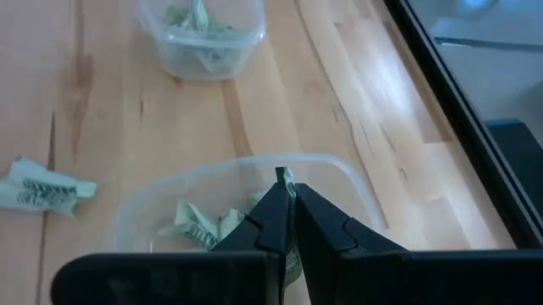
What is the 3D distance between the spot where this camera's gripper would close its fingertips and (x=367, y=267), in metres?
0.06

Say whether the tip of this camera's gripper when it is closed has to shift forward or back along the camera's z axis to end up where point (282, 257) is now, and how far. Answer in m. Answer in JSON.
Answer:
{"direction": "back", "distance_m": 0.050}

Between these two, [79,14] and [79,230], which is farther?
[79,14]

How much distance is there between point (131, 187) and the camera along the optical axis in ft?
0.59

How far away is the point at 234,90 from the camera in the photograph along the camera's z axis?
23.7 centimetres

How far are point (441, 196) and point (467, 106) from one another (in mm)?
111

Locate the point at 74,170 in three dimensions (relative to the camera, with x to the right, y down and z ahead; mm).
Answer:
(-124, 12, 175)

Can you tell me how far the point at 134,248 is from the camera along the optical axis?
0.17 metres

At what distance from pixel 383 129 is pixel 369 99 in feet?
0.11

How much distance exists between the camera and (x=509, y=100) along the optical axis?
1900 millimetres

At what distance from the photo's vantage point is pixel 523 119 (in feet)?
6.00

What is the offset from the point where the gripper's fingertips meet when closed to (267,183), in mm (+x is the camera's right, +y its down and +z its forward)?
(-12, 6, 99)

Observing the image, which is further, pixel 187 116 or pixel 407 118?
pixel 407 118

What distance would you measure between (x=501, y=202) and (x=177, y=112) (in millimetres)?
302

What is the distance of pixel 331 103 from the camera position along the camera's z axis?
0.26m

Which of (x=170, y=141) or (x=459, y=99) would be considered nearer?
(x=170, y=141)

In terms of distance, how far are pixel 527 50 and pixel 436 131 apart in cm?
297.2

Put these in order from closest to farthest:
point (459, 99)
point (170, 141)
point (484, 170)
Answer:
point (170, 141)
point (484, 170)
point (459, 99)

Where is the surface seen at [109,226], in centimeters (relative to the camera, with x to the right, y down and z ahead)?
(-9.7, 4.6, 16.6)

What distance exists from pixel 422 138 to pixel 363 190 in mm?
98

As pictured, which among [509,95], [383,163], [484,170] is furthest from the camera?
[509,95]

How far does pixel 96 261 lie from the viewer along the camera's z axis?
3.4cm

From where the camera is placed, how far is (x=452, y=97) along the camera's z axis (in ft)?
0.97

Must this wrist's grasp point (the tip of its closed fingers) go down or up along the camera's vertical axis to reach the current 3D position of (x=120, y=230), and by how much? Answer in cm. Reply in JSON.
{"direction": "down", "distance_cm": 3.0}

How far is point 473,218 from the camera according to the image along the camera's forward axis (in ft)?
0.81

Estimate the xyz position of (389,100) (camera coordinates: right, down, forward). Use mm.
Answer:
(124, -53, 286)

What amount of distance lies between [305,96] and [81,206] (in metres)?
0.19
